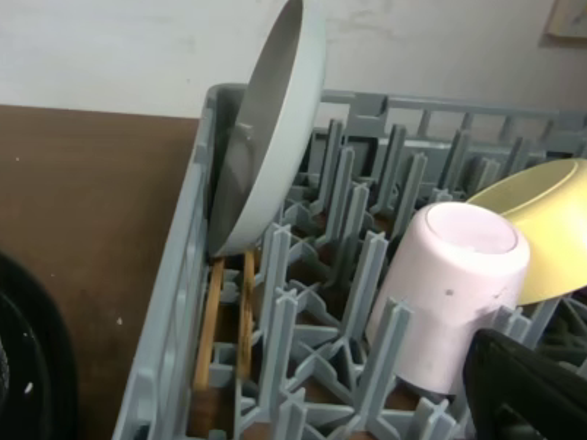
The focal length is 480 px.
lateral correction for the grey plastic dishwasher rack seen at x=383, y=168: Right.
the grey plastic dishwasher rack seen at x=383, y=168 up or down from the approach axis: Down.
